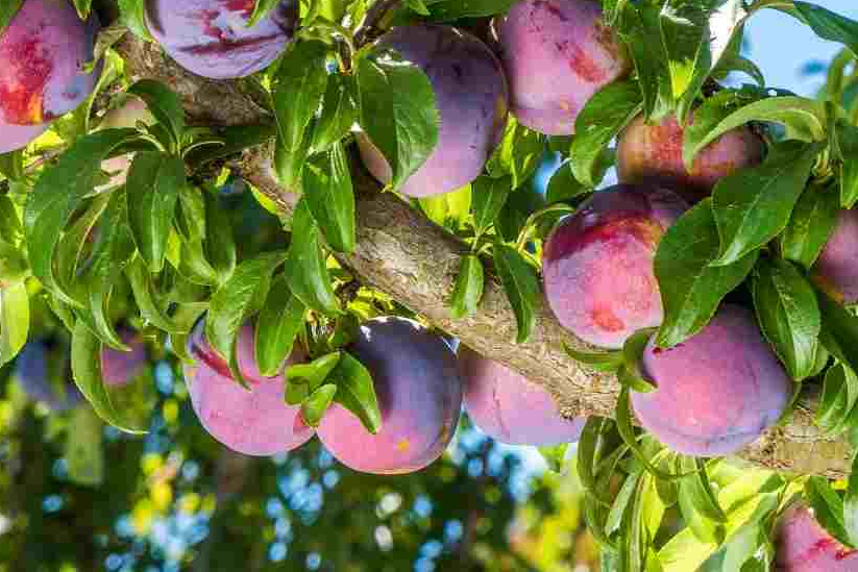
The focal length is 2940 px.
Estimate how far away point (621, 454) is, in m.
1.13
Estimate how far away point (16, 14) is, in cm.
98.3
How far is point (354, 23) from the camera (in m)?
1.00
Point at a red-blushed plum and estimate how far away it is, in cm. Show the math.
Pixel: (456, 107)
Edges: (439, 193), (456, 28)
Span in pixels = √((456 − 439)² + (193 − 28)²) = 166 px
Physical span ≈ 5.6 cm
Distance from the camera = focal length × physical span / span in pixels = 2940 × 5.6 / 166 = 99.2 cm
